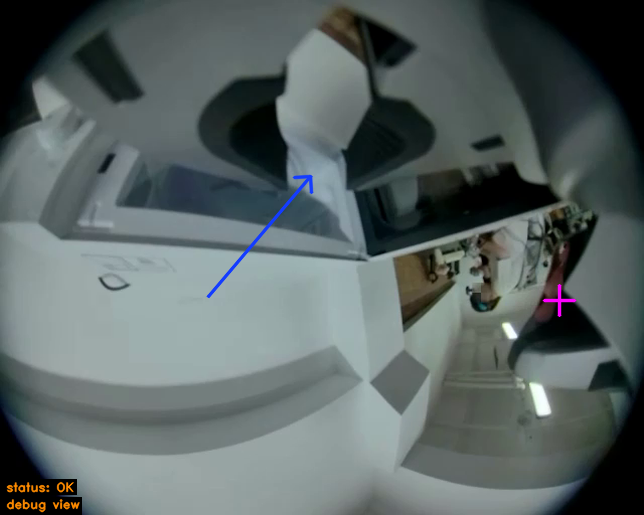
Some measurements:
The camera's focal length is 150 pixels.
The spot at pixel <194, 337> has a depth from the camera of 370 mm.
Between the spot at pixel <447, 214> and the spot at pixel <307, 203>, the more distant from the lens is the spot at pixel <307, 203>.
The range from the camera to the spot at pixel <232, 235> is 117 mm.
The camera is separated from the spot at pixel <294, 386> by 529 mm.
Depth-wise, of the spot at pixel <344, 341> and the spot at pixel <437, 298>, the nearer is the spot at pixel <344, 341>.
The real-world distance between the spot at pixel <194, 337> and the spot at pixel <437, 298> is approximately 2943 mm.
